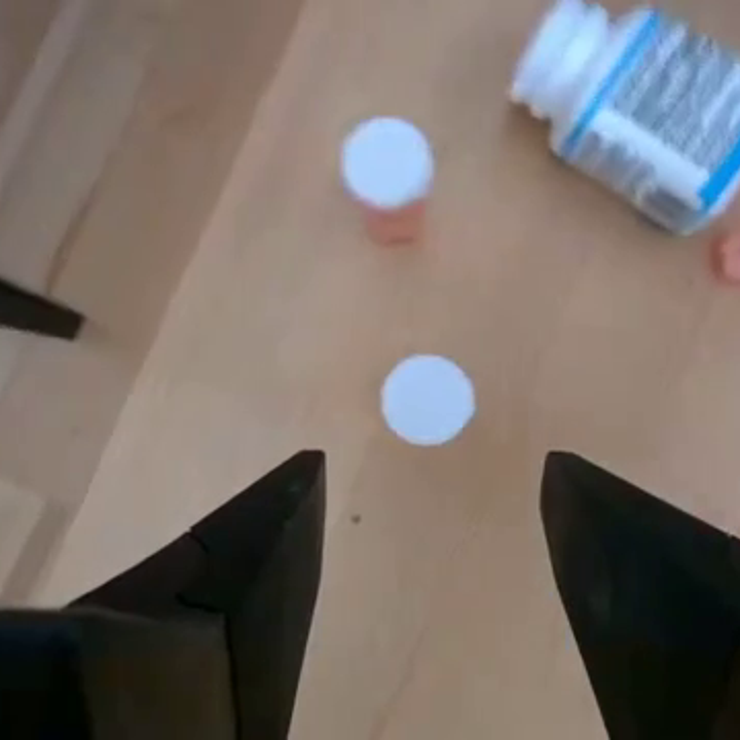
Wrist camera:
Question: To shift a zoomed-in viewing window from the white labelled bottle at pixel (x=656, y=89) over to the orange bottle at pixel (x=426, y=397), would the window move left or right?
A. right B. left
Answer: B.

Question: Numbering the items starting from the image's right edge, which gets number 1, the white labelled bottle at pixel (x=656, y=89) or the orange bottle at pixel (x=426, y=397)?
A. the white labelled bottle B. the orange bottle
Answer: A.

Question: If the picture were flipped upside down, would the white labelled bottle at pixel (x=656, y=89) be above the orange bottle at pixel (x=426, y=397)?
A. yes B. no
Answer: B.

